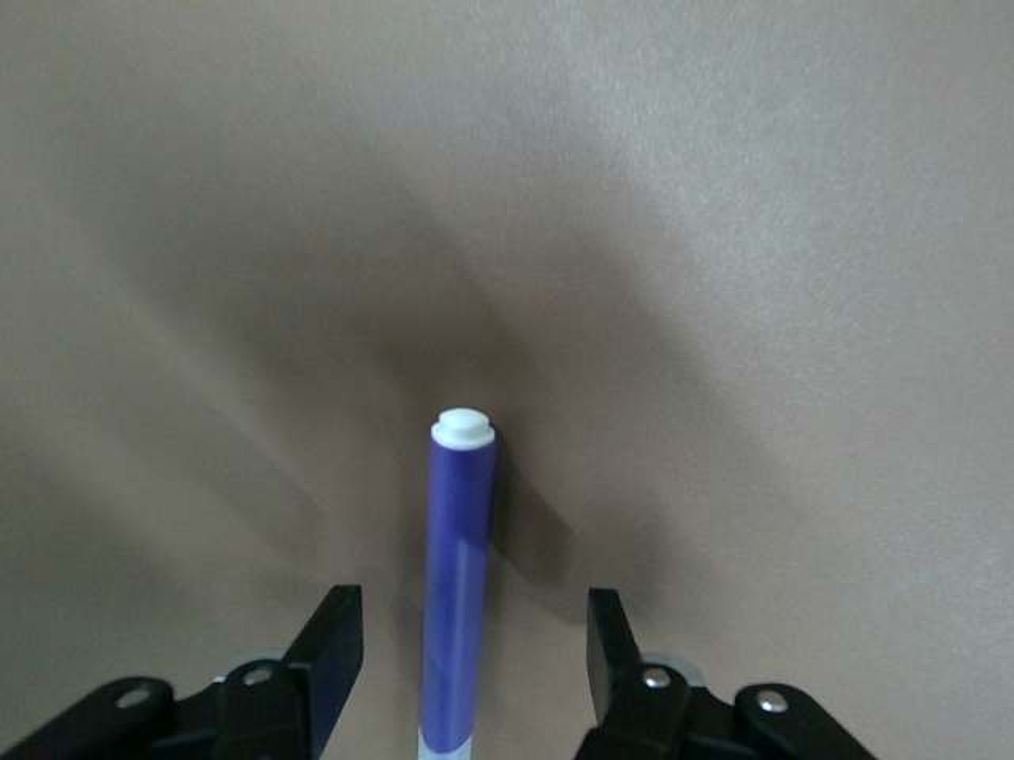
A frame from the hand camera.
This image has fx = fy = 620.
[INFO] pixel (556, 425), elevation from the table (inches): 0
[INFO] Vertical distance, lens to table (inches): 5
